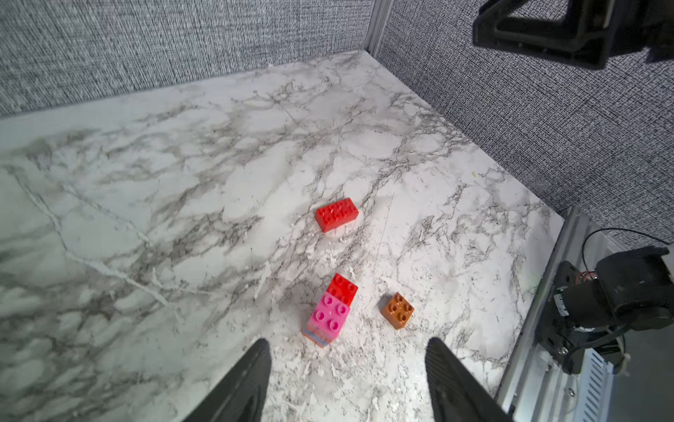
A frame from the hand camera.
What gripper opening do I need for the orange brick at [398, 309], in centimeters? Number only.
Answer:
3.5
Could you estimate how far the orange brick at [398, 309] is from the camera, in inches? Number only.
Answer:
12.2
